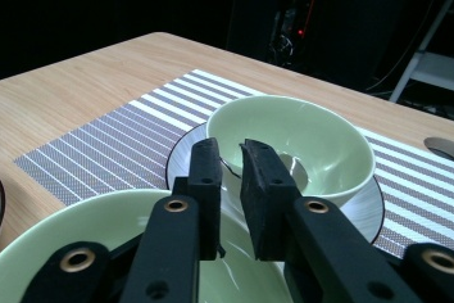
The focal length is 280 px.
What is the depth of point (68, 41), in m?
1.054
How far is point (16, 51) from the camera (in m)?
0.924
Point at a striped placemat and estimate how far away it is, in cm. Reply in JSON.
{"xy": [108, 157], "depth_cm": 28.9}
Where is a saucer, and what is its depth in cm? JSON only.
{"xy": [363, 209], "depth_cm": 22.2}
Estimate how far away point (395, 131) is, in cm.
35.6
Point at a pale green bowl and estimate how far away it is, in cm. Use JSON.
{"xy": [286, 122], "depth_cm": 25.5}
